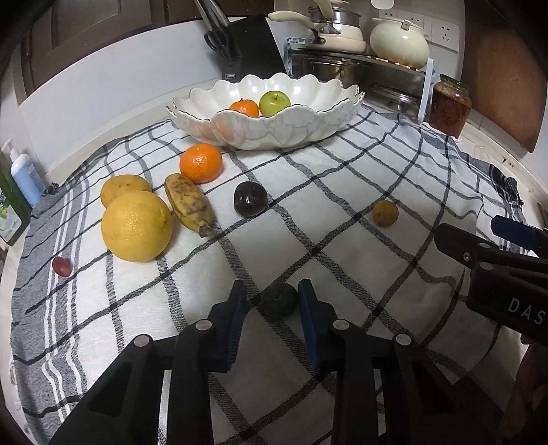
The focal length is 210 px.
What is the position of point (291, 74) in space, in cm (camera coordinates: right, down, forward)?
(5.8, -46.5, 49.3)

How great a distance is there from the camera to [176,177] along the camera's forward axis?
18.2cm

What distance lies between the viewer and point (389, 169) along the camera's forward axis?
21.8 centimetres

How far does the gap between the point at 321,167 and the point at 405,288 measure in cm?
15.1

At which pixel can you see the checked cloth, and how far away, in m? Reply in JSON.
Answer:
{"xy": [342, 239], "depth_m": 0.156}

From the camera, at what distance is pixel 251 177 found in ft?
0.699

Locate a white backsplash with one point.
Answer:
(102, 99)

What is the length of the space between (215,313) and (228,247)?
0.075 meters

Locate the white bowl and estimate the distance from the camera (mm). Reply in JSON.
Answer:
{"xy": [274, 134], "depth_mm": 200}

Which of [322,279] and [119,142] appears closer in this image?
[322,279]

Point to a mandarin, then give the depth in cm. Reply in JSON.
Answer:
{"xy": [245, 107], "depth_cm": 27.3}

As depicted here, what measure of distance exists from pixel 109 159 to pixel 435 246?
0.518 metres

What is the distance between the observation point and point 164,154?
27.6cm

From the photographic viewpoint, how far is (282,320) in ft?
0.391

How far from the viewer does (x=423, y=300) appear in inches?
4.54

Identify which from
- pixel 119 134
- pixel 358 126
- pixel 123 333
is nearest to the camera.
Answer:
pixel 123 333

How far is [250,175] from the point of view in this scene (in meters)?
0.215

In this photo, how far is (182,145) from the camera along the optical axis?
0.945 feet

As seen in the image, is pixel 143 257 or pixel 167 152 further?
pixel 167 152

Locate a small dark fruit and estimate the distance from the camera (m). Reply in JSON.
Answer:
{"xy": [278, 299], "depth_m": 0.117}

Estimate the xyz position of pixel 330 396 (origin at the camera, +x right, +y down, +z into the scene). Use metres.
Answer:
(0.032, 0.090, 0.086)

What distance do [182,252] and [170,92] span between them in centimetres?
47.3
